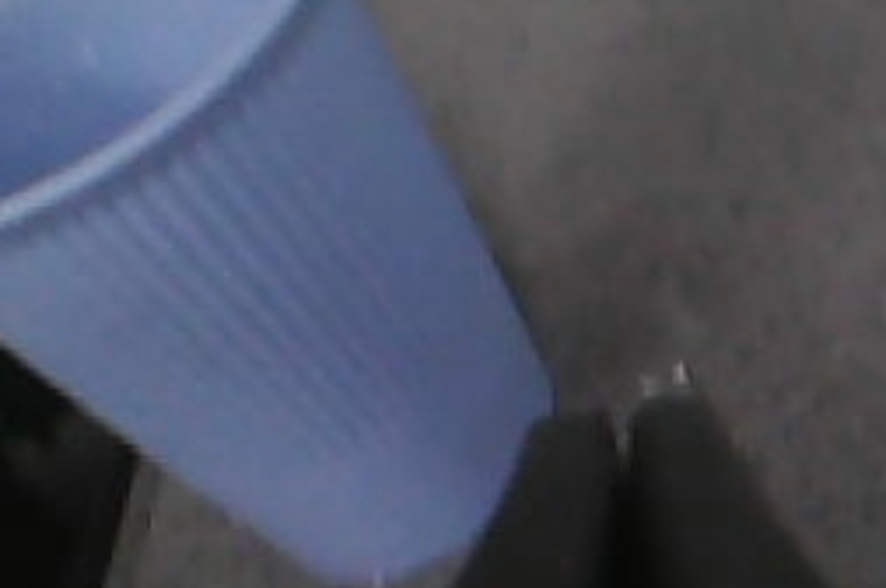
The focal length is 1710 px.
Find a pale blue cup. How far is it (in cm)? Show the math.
Pixel: (162, 162)
Edge pixels: (37, 362), (441, 160)
Size in pixels = √((441 − 37)² + (362 − 160)²) = 452 px
Physical size ≈ 6.6 cm
Depth = focal length × physical size ÷ size in pixels = 1710 × 6.6 ÷ 452 = 25.0 cm
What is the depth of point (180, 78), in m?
0.303
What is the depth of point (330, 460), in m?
0.270
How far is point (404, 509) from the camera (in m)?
0.283
